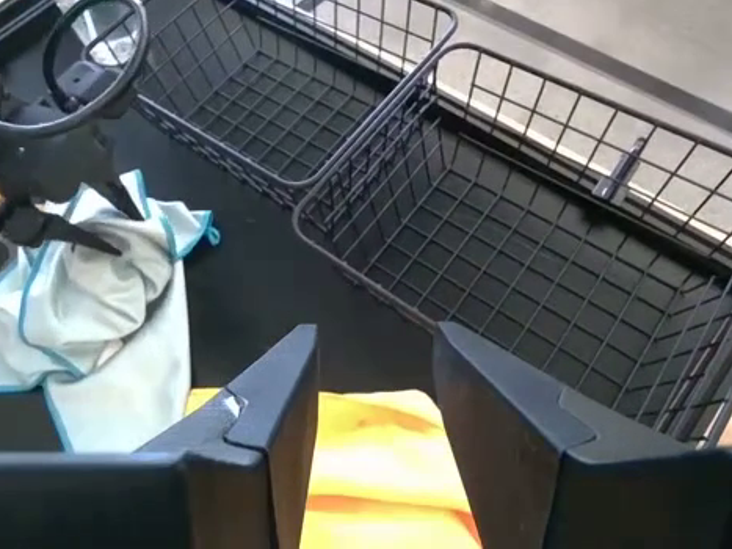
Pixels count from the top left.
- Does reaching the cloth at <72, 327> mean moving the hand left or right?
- Left
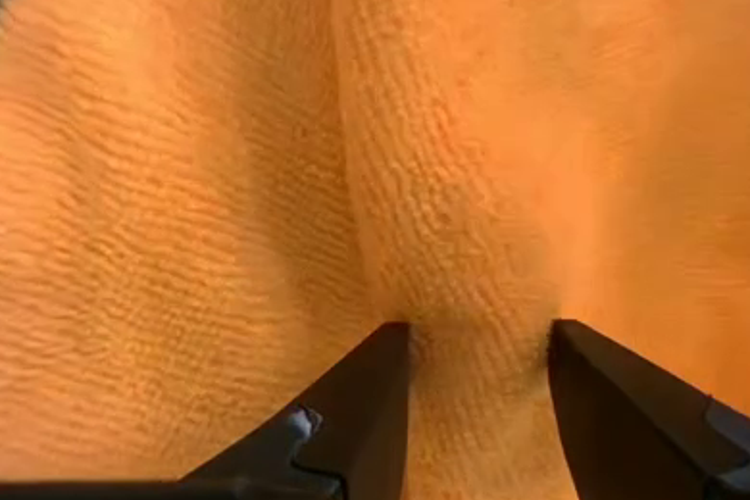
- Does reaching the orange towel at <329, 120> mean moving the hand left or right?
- Left
